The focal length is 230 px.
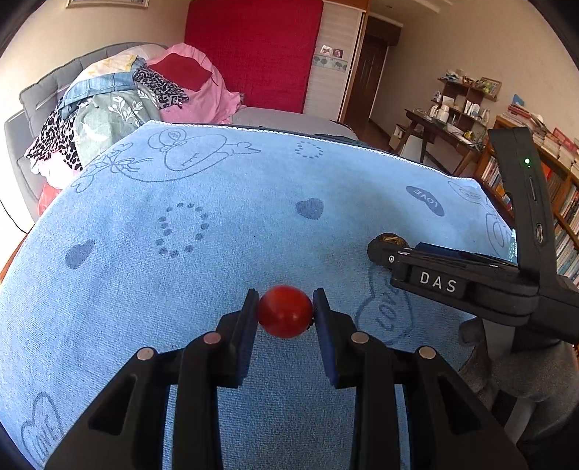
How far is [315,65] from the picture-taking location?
97.93 inches

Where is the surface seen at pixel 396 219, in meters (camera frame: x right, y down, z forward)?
(0.133, -0.020, 0.260)

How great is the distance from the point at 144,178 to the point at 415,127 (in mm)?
2866

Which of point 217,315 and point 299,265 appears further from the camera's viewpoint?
point 299,265

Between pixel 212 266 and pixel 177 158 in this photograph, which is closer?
pixel 212 266

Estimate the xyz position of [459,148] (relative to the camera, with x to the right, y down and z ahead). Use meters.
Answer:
(1.323, -0.679, 1.292)

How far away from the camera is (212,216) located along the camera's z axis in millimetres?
202

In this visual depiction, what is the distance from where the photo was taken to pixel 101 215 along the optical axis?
0.172 m

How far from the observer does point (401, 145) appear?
2.440m

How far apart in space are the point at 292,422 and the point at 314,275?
11.3cm

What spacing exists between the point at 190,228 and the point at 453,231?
13.30 inches

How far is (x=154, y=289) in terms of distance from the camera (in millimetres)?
140

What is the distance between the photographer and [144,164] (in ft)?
0.803

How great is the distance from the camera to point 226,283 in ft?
0.516

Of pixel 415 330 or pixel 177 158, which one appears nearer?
pixel 415 330

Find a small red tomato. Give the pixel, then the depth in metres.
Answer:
(285, 312), 0.106 metres

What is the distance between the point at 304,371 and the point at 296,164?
26.0 centimetres

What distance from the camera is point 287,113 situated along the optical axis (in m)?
1.911
